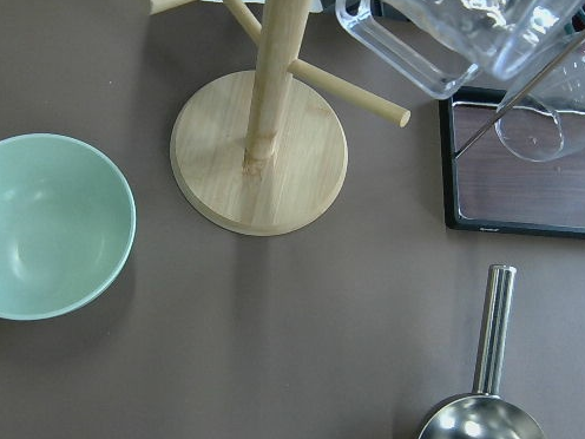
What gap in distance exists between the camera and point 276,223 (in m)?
0.439

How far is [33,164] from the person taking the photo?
1.289 ft

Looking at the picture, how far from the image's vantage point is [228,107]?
18.37 inches

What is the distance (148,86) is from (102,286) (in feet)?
0.654

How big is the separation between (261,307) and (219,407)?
0.081 metres

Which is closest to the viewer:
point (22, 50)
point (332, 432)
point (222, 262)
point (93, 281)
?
point (93, 281)

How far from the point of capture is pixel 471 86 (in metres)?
0.523

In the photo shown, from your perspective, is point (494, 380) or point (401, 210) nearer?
point (494, 380)

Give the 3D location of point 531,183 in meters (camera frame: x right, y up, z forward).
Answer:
(0.209, 0.031, 0.493)

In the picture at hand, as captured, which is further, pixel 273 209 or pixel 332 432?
pixel 273 209

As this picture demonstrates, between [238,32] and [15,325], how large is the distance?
0.316m

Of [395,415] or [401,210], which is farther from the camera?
[401,210]

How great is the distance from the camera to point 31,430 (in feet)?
1.216

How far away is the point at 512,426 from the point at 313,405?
0.457 ft

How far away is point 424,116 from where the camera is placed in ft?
1.663

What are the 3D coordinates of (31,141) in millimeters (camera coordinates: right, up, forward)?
(-187, 56, 382)

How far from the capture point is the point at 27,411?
374 mm

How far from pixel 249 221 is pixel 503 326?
0.666 feet

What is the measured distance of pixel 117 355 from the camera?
0.396m

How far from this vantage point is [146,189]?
442 millimetres

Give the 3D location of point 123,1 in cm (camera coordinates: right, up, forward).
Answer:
(-15.5, 19.9, 49.9)

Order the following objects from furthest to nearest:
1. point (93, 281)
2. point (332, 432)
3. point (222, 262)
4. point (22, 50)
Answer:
1. point (22, 50)
2. point (222, 262)
3. point (332, 432)
4. point (93, 281)

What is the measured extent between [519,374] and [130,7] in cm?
46.0
